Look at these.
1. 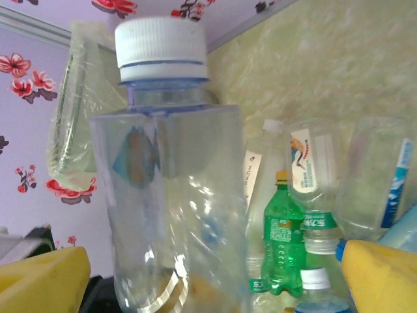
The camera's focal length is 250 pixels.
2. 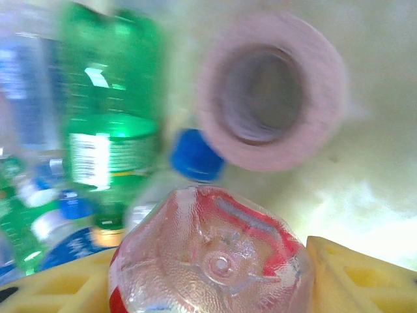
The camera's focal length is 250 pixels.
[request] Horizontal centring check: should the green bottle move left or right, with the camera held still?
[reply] Right
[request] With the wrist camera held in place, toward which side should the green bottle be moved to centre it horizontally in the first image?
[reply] Left
